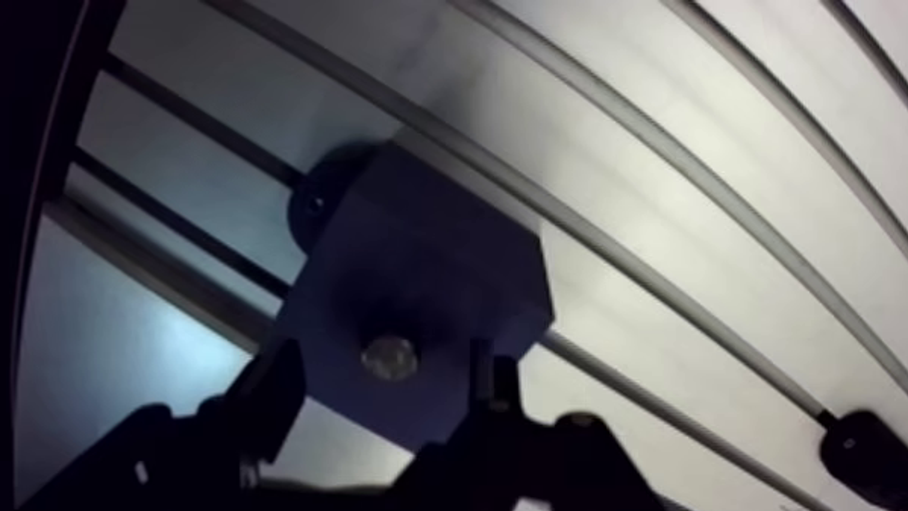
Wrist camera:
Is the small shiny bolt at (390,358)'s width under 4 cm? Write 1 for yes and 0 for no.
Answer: 1
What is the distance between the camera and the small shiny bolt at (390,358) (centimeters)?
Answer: 18.0
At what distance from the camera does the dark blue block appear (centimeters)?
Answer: 17.4
